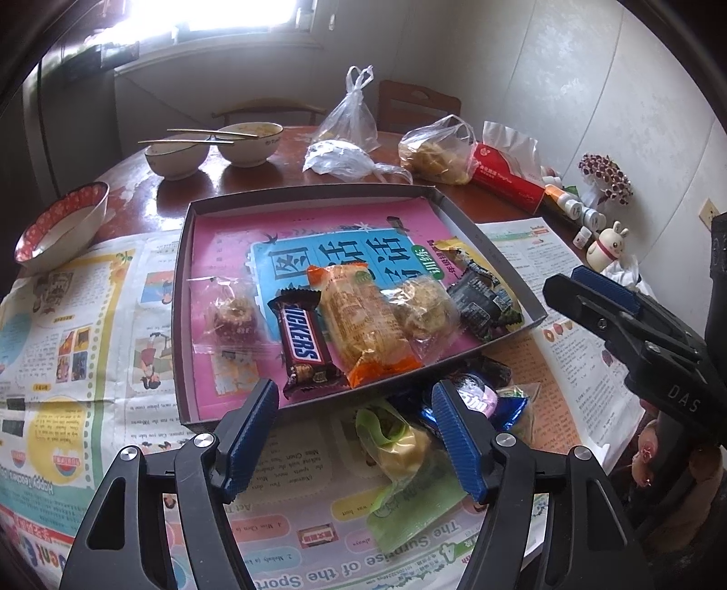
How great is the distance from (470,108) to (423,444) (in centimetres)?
137.1

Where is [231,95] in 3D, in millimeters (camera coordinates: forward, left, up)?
(831, 531, 911)

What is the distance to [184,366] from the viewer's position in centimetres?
15.0

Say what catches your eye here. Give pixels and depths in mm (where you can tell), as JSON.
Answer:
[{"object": "orange-wrapped biscuit pack", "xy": [364, 322], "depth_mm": 182}, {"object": "red-patterned bowl", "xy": [64, 223]}, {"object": "dark packet", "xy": [482, 304], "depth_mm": 214}, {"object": "green-yellow pack", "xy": [400, 449], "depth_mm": 142}, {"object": "blue pack", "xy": [477, 400], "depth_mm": 158}, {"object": "shallow grey tray", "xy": [191, 291], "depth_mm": 203}]

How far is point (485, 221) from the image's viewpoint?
0.398 m

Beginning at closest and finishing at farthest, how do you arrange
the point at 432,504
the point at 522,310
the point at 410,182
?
the point at 432,504, the point at 522,310, the point at 410,182

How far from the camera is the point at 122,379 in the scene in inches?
6.04

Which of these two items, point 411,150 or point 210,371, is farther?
point 411,150

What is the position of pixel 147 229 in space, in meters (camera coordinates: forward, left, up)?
(0.261, 0.255, 0.099)

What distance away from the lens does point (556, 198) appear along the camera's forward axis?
470 mm

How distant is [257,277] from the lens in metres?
0.230

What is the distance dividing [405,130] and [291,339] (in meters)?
1.212

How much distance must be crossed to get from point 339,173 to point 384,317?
0.285 m

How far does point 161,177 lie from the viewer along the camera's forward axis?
1.133 feet

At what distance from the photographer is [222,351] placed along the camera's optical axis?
0.157 meters

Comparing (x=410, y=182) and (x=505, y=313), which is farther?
(x=410, y=182)

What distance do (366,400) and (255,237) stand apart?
7.39 inches

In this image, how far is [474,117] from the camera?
0.959m
